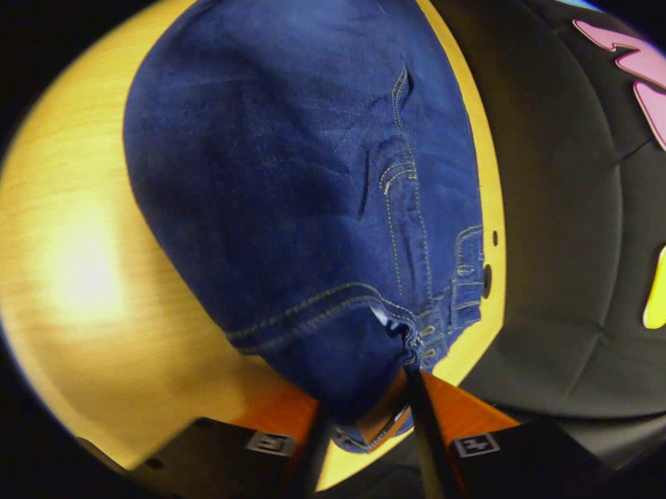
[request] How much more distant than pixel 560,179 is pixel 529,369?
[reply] 106 millimeters.
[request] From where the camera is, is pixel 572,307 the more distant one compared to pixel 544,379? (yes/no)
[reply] No.
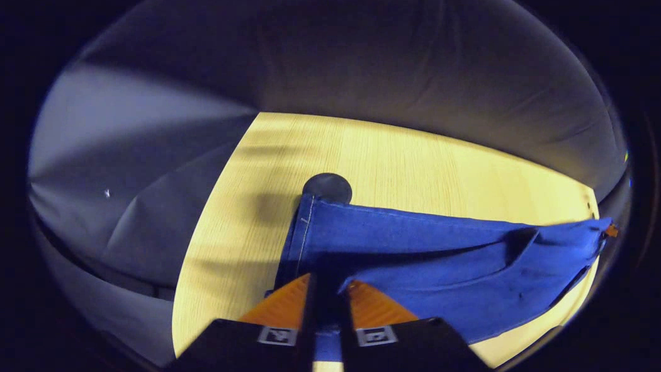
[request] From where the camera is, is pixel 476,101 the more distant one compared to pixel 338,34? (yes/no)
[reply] Yes.
